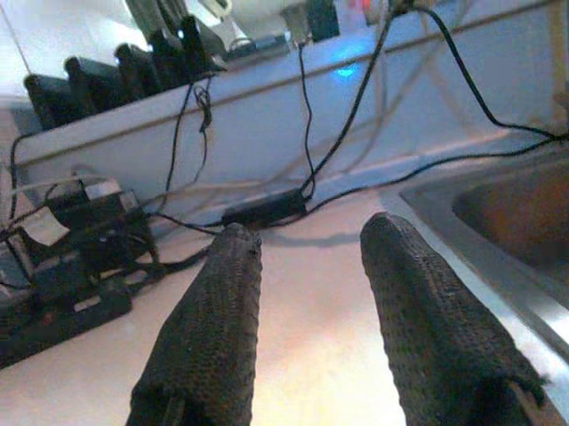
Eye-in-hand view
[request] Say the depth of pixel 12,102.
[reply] The depth is 67.2 cm.
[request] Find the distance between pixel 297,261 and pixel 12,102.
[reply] About 64.9 cm apart.
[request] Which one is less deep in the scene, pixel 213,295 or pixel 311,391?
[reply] Pixel 213,295 is nearer.
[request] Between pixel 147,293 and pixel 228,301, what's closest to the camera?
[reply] Pixel 228,301 is nearer the lens.
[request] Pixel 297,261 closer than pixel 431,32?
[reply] yes
